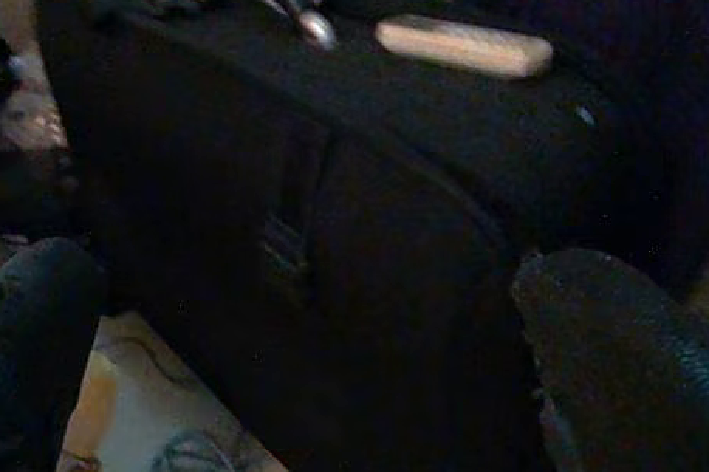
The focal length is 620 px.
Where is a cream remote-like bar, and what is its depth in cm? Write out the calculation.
Pixel: (503, 54)
Edges: (376, 30), (550, 63)
Span in pixels = √((550 − 376)² + (63 − 30)²) = 177 px
Physical span ≈ 13.3 cm
Distance from the camera = focal length × physical span / span in pixels = 620 × 13.3 / 177 = 46.6 cm
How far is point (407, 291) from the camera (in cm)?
42.1
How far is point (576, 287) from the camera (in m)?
0.085
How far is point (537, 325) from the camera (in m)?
0.095
